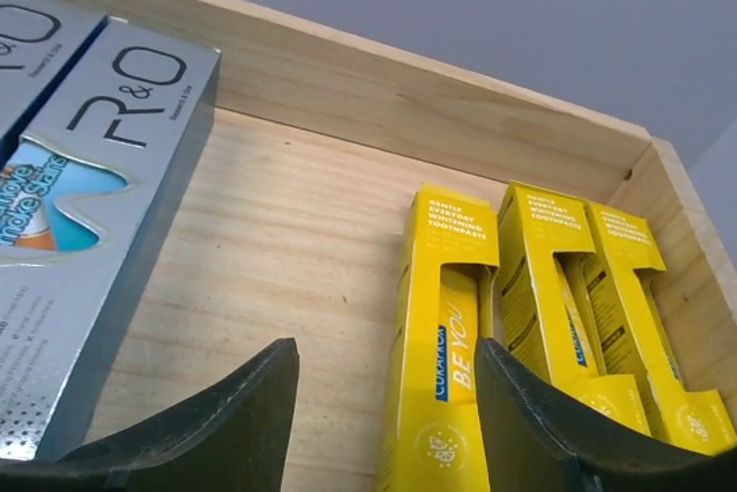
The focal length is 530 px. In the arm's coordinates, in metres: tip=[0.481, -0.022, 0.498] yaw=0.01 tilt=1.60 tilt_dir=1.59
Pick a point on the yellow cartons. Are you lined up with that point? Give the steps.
Yellow cartons: pixel (551, 292)
Where the gripper would land if lowered straight down: (342, 432)
Offset right in the image ≈ 0.072 m
Offset up in the image ≈ 0.051 m
Image right, in the arm's axes = (cos(yaw), sin(yaw)) = (cos(0.01), sin(0.01)) = (1.000, 0.010)
Image up, in the arm's axes = (-sin(yaw), cos(yaw)) = (-0.010, 1.000)
Move = offset right · image right + offset up · image up = 0.072 · (1.000, 0.010) + 0.051 · (-0.010, 1.000) = (0.071, 0.052) m
Goal = tip + move = (0.481, -0.022) + (0.071, 0.052) = (0.552, 0.030) m
Distance to move = √(0.071² + 0.052²) = 0.088 m
Lined up (within 0.02 m)? 0.088 ≥ 0.02, so no
